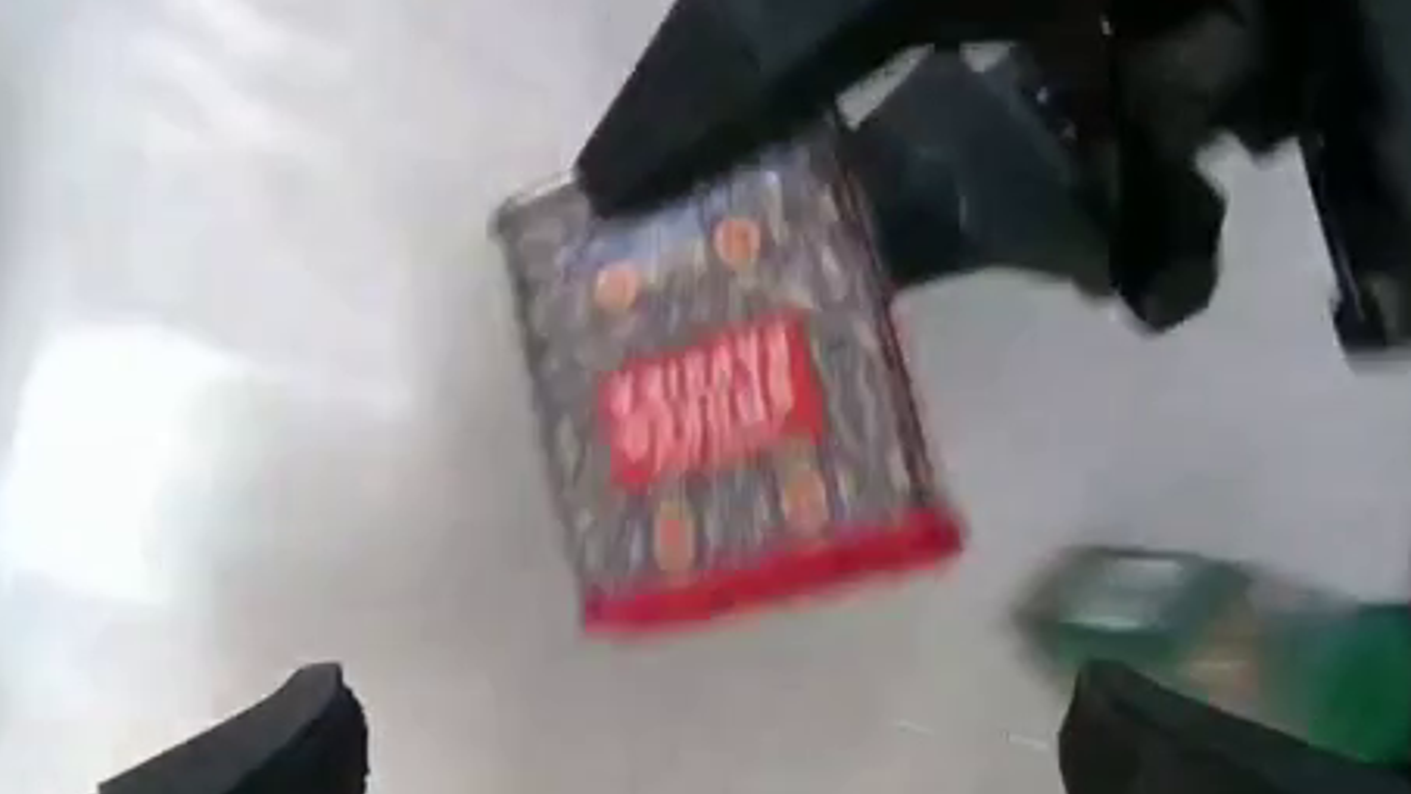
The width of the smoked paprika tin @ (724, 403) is 0.059 m.
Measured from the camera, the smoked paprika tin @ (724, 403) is 0.159 m away.
